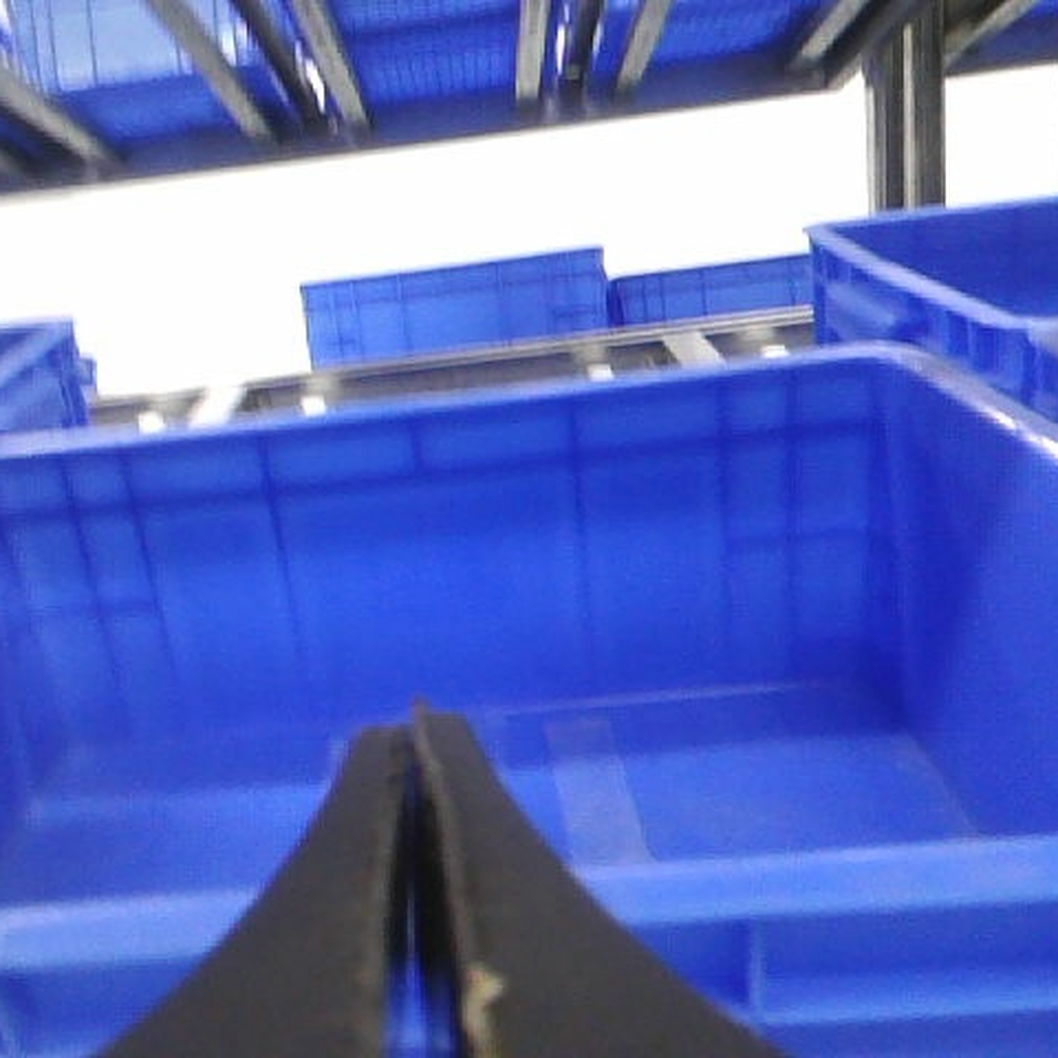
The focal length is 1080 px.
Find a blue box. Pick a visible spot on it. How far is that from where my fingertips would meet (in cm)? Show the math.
Where the fingertips would meet: at (418, 801), depth ~ 11.7 cm
Blue box: at (497, 303), depth ~ 155.2 cm
Forward = object depth - fingertip depth = 155.2 - 11.7 = 143.5 cm
Right of the fingertips ~ 15.0 cm
Down from the fingertips ~ -31.9 cm
Straight-line distance = sqrt(forward**2 + right**2 + down**2) = sqrt(143.5**2 + 15.0**2 + (-31.9)**2) = 147.8 cm
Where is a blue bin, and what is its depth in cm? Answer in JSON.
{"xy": [757, 622], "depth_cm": 51.4}
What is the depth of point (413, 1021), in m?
0.10
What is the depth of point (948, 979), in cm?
19.8
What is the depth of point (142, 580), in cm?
51.8
